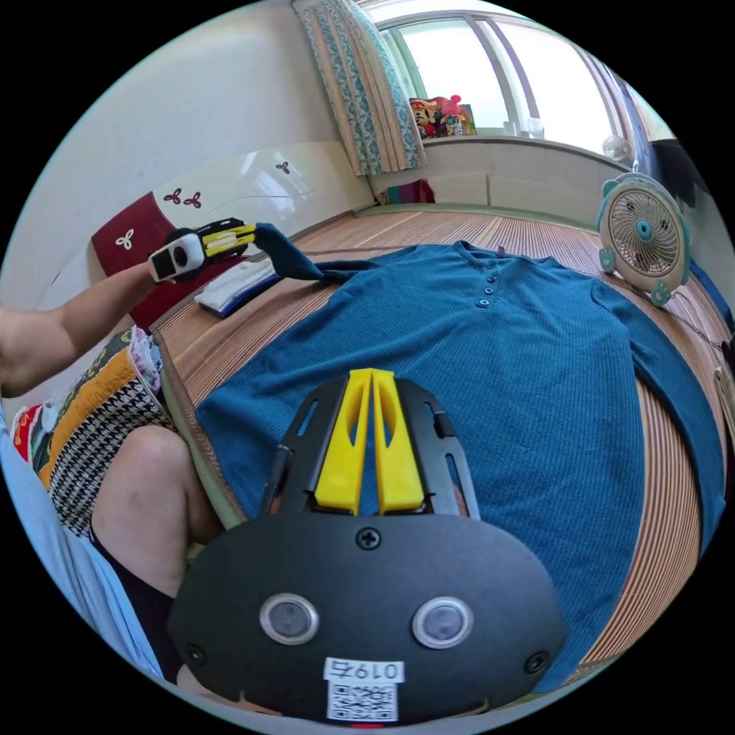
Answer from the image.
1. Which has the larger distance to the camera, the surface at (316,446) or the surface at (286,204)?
surface at (286,204)
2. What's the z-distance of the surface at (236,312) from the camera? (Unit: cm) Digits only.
55.4
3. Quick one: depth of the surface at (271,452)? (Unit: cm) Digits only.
21.8
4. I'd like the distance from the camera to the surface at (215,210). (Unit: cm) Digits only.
71.1
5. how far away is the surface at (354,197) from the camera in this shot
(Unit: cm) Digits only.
130.2
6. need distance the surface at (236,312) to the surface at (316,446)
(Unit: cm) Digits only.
64.7
